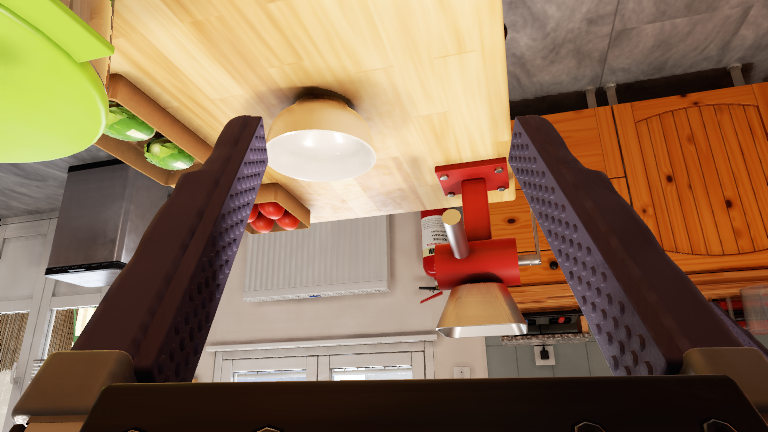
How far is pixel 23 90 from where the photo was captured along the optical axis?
0.335m

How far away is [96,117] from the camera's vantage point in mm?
368

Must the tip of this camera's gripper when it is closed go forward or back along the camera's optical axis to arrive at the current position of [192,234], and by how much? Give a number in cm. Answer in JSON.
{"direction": "back", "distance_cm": 6.0}

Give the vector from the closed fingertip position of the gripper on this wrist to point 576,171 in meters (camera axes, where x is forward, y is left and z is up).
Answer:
(-0.037, -0.048, -0.014)

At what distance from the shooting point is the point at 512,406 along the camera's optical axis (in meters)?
0.060

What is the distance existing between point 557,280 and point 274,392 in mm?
1867

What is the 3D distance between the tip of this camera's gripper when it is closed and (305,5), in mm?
350

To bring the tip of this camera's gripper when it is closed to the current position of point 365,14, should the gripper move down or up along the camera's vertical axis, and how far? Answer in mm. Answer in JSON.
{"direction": "up", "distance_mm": 166}

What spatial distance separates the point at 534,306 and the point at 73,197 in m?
2.416

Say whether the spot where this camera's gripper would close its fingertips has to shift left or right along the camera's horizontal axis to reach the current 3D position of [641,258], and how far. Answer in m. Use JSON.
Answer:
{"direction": "right", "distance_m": 0.050}

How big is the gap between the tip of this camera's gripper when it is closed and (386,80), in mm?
428

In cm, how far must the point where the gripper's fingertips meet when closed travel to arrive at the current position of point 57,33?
24.2

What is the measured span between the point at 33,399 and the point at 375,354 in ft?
8.244

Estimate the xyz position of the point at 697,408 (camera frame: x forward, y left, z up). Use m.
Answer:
(0.060, -0.038, -0.023)

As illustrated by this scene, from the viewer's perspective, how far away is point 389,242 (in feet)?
8.642

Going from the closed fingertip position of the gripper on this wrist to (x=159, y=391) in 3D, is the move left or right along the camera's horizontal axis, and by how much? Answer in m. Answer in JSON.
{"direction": "left", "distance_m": 0.029}

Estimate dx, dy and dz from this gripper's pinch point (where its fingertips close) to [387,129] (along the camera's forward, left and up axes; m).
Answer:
(0.510, -0.003, 0.091)

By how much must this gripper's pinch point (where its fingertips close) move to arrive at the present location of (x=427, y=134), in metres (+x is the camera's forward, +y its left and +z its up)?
(0.525, -0.058, 0.087)

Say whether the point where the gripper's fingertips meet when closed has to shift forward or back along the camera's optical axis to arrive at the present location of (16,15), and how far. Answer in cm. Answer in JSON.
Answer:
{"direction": "forward", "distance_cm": 10.9}

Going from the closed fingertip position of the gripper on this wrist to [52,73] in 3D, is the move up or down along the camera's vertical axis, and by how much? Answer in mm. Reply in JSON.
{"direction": "up", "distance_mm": 65}
